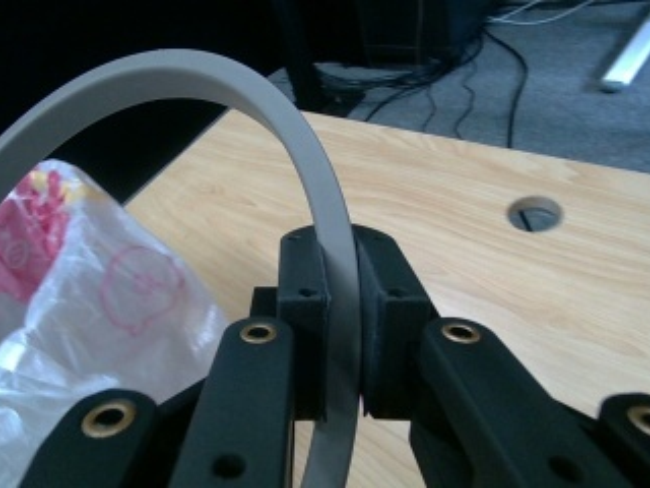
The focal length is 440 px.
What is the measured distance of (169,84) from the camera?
159mm

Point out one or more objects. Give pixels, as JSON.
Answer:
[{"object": "ring band", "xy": [165, 70]}, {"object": "bag", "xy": [63, 306]}]

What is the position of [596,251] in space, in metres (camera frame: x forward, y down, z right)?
(0.416, 0.006, 0.243)

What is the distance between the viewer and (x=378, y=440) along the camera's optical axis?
361 mm

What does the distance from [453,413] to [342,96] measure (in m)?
1.86

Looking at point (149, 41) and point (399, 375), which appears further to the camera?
point (149, 41)

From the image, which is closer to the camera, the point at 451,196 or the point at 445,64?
the point at 451,196

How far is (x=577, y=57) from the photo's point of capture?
5.162 ft

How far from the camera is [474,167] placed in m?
0.53

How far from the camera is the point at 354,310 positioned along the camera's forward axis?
0.09 meters

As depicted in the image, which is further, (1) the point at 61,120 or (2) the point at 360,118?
(2) the point at 360,118

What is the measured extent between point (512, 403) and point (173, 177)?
718 mm

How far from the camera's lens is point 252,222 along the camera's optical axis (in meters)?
0.58

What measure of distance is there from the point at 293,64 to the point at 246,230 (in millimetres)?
1262

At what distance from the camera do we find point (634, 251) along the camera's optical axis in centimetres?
40.6

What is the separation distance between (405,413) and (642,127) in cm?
153.7

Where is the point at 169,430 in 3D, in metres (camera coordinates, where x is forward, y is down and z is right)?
(0.062, 0.027, -0.023)

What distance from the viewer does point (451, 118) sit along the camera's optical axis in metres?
1.56
